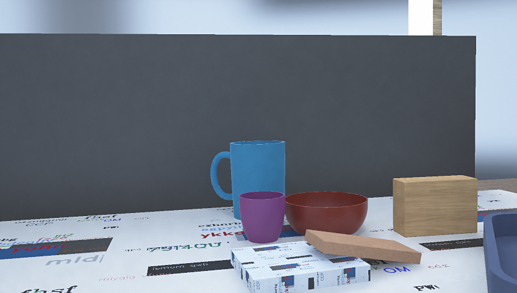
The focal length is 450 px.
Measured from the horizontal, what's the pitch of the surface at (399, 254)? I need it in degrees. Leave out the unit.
90
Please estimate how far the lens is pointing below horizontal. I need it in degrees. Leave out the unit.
4
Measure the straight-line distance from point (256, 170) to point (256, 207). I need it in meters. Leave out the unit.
0.118
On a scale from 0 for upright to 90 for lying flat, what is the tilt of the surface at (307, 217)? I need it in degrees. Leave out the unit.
7
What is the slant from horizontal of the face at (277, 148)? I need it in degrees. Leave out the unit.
89
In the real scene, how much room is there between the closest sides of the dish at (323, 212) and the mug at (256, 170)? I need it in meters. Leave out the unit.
0.029
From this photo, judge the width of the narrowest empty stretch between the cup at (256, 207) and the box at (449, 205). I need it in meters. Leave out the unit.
0.139
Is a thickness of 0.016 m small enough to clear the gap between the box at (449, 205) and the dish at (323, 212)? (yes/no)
Yes.
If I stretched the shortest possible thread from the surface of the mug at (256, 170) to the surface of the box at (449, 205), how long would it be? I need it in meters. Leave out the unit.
0.159
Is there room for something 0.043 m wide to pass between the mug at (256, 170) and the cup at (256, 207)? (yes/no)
Yes.
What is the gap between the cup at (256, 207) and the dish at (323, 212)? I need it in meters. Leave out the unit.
0.010
